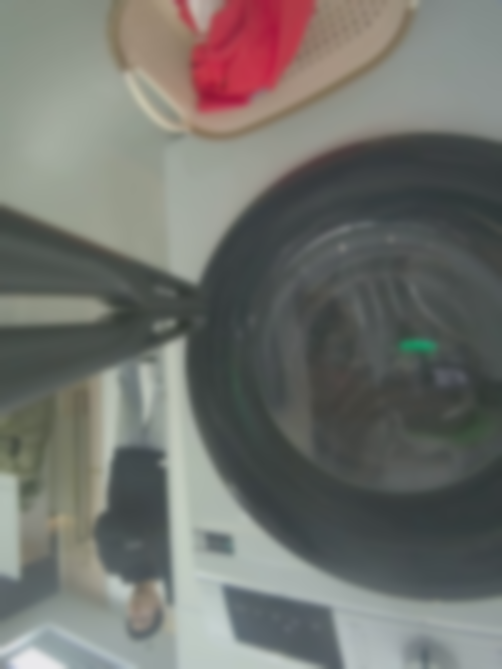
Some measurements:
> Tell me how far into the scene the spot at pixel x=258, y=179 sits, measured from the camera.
around 47.0 centimeters
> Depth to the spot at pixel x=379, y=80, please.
around 38.6 centimeters
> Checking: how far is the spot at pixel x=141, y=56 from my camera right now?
around 32.6 centimeters
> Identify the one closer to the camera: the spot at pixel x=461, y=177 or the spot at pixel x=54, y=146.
the spot at pixel x=461, y=177
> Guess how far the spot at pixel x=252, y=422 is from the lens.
around 42.1 centimeters
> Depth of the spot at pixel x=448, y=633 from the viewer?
around 33.2 centimeters
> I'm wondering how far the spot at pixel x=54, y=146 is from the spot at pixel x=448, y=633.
around 86.9 centimeters
